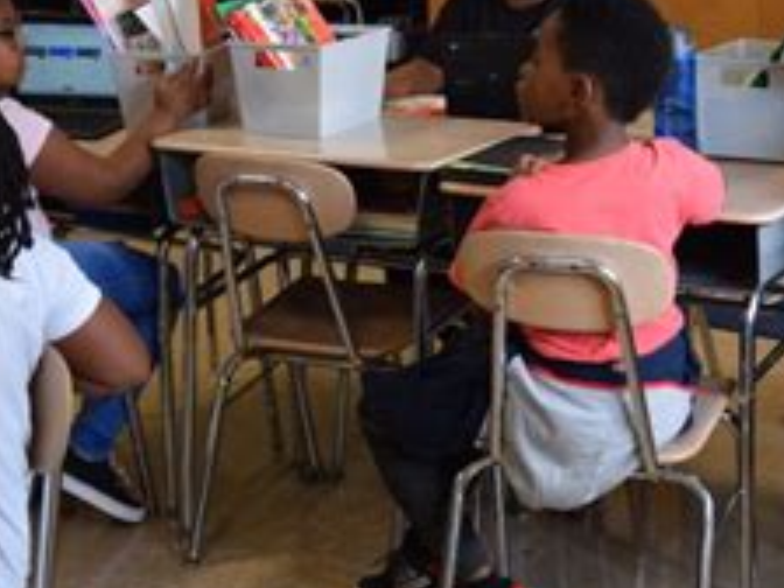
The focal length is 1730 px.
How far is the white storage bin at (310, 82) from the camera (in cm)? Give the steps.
Endpoints: (234, 94), (386, 74)
Actual size: about 26.8 cm
Size in pixels = sqrt((386 - 234)^2 + (94 - 74)^2) = 153 px
Depth = focal length * actual size / size in pixels = 1730 * 26.8 / 153 = 303.0 cm
